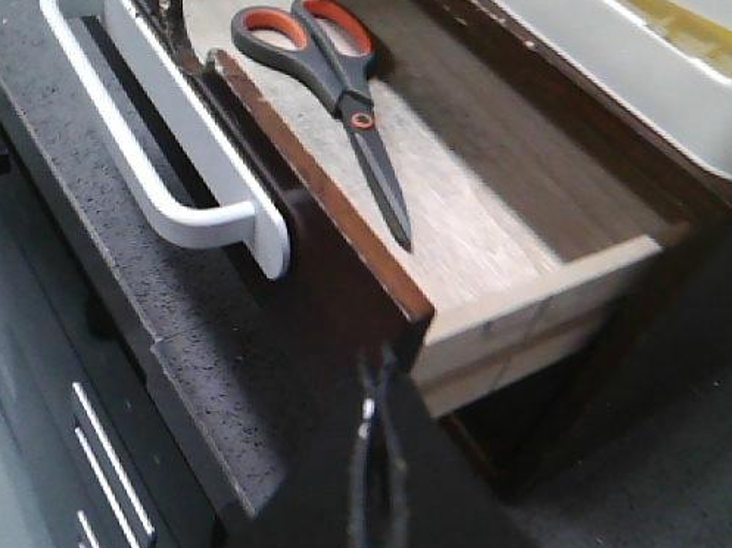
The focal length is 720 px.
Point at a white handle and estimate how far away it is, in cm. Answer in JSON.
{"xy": [248, 218], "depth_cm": 24.2}
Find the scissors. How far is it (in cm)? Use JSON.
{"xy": [327, 68], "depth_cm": 36.6}
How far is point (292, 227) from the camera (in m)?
0.233
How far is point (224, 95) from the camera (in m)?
0.250
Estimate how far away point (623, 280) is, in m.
0.263
